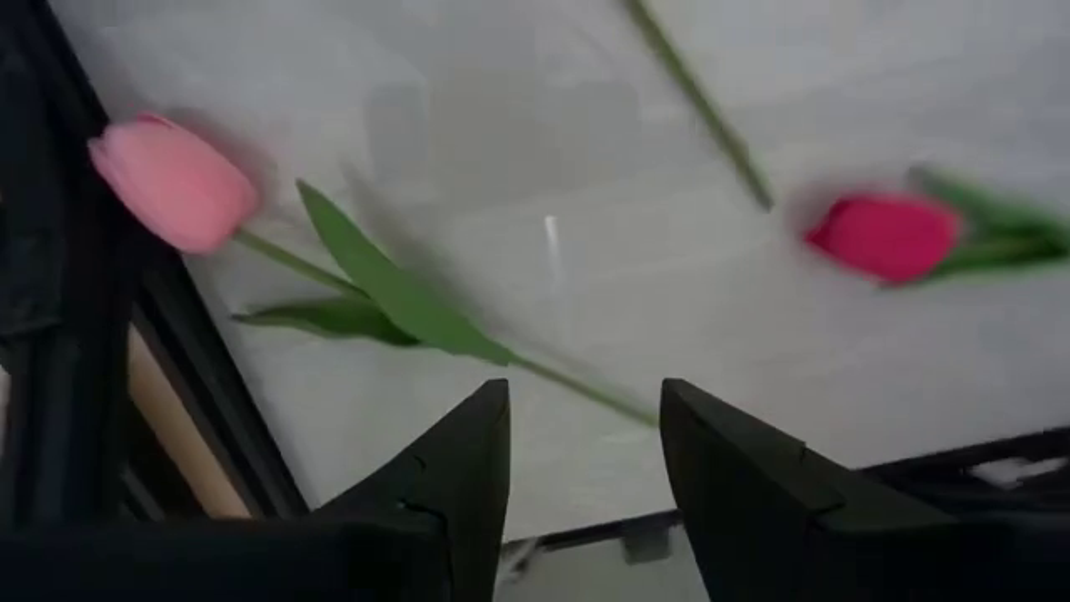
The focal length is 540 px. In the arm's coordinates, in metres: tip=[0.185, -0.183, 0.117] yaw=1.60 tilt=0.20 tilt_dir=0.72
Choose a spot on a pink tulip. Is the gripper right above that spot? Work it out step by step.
Pink tulip: pixel (173, 184)
Where the gripper would land: (525, 208)
Gap right in the image ≈ -0.116 m
Gap up in the image ≈ 0.020 m
Image right, in the arm's axes = (cos(yaw), sin(yaw)) = (cos(1.60), sin(1.60)) = (-0.029, 1.000)
Image up, in the arm's axes = (-sin(yaw), cos(yaw)) = (-1.000, -0.029)
Move = gap right * image right + gap up * image up = -0.116 * (-0.029, 1.000) + 0.020 * (-1.000, -0.029) = (-0.017, -0.117) m
Goal = tip + move = (0.185, -0.183) + (-0.017, -0.117) = (0.168, -0.300) m
Length of the move = sqrt((-0.017)^2 + (-0.117)^2) = 0.118 m
Lined up (within 0.02 m)? 0.118 >= 0.02, so no
